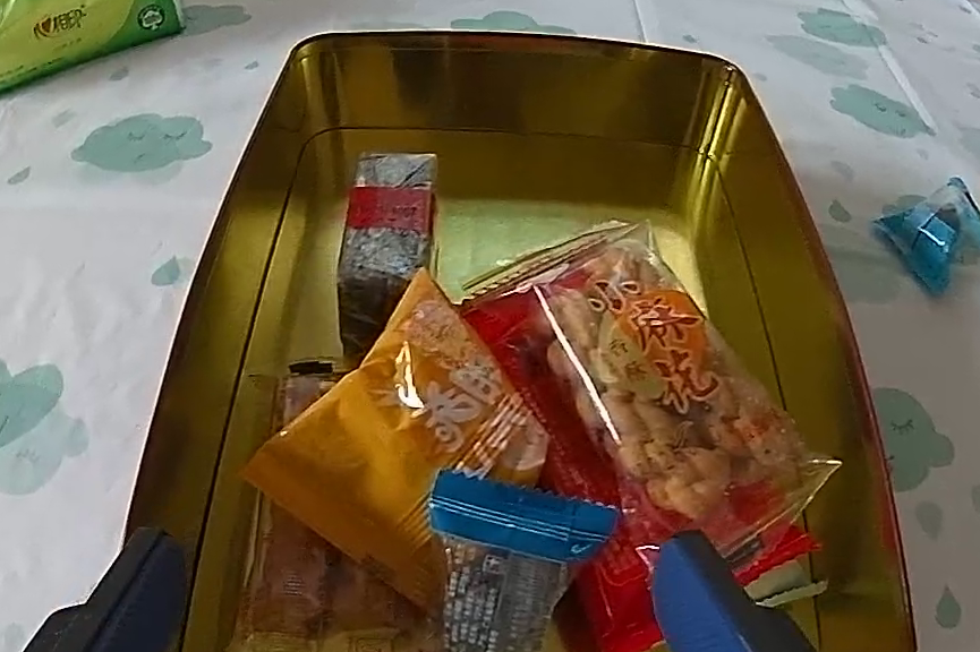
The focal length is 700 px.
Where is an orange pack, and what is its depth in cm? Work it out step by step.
Pixel: (391, 444)
Edge pixels: (331, 545), (495, 362)
Span in pixels = sqrt((495 - 331)^2 + (545 - 362)^2) = 246 px
Physical span ≈ 5.8 cm
Distance = focal length * physical span / span in pixels = 700 * 5.8 / 246 = 16.5 cm
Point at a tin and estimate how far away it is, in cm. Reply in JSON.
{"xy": [799, 217], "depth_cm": 19.0}
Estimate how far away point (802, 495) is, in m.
0.144
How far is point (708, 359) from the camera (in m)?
0.155
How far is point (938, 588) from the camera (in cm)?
16.6
